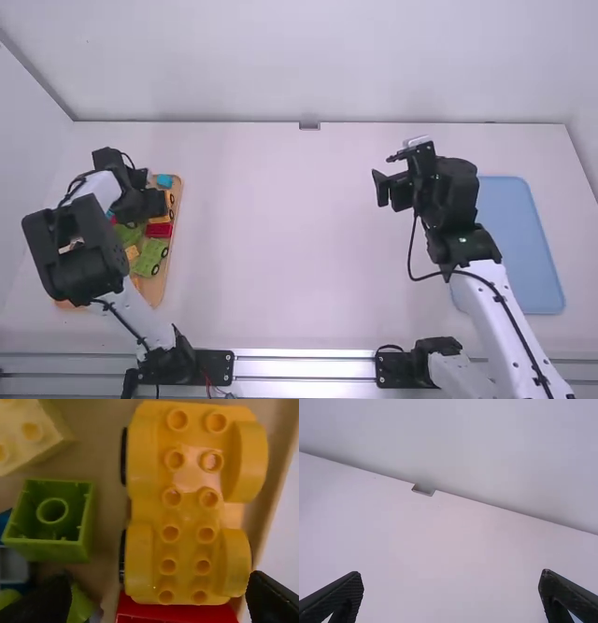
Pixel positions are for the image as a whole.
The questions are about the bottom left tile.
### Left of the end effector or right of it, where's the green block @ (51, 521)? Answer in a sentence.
Horizontally, the green block @ (51, 521) is offset from the gripper to the left.

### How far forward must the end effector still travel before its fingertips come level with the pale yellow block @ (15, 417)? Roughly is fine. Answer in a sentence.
The along-axis distance from the fingertips to the pale yellow block @ (15, 417) works out to 3 cm.

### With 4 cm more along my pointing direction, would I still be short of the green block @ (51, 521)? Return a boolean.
False

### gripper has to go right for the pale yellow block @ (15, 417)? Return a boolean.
False

